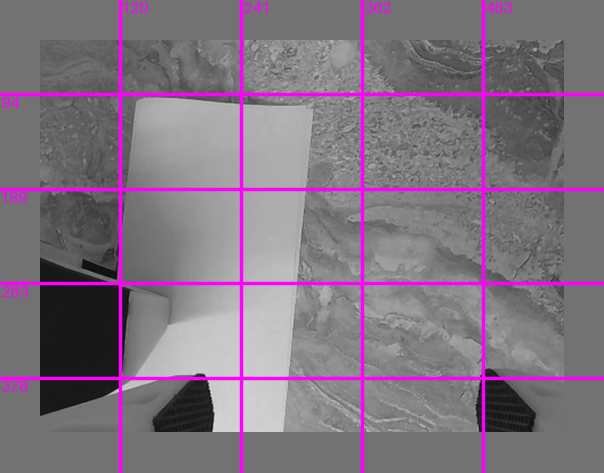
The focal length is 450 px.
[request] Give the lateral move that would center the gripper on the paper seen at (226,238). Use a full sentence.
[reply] The lateral offset of the paper seen at (226,238) from the gripper fingertips is 5.4cm left.
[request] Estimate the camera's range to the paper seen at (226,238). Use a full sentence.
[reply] From the look of it, the paper seen at (226,238) is 20.9cm from the camera.
